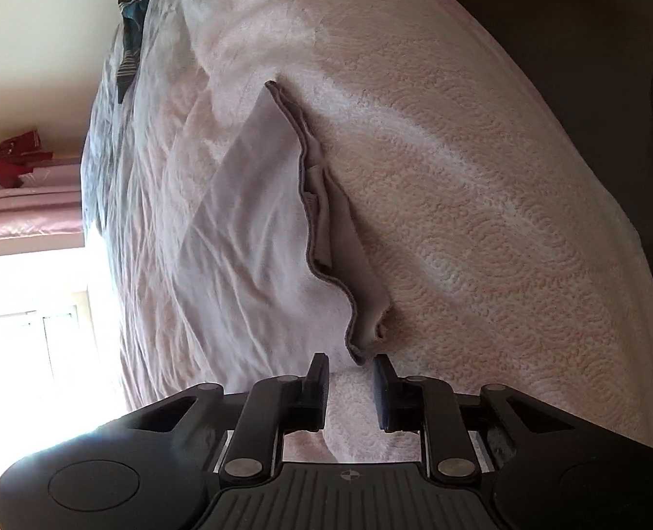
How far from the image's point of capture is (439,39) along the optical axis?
162 mm

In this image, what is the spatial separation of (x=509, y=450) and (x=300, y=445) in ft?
0.79

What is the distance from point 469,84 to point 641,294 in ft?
0.41

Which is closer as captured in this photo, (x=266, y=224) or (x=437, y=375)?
(x=437, y=375)

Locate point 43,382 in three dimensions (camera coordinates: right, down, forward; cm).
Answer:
(-194.8, 76.7, 185.6)

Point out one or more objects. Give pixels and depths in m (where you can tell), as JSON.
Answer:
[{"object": "dark floor", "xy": [616, 62]}, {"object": "cloth", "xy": [272, 231], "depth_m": 0.242}]

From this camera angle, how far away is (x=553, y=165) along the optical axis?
0.437 feet

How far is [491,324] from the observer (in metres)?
0.14

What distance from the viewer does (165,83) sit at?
43.6 cm

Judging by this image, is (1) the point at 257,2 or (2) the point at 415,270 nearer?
(2) the point at 415,270

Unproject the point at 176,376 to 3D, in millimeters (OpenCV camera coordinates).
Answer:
(-238, 172, 529)

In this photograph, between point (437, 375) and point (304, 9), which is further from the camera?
point (304, 9)

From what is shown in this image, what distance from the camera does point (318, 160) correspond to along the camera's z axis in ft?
0.69

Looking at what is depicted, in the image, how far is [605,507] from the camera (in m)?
0.04

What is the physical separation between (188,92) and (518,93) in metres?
0.39

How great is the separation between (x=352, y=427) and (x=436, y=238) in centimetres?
13.0

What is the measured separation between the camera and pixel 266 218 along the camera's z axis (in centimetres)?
25.1

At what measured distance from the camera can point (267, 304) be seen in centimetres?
26.3
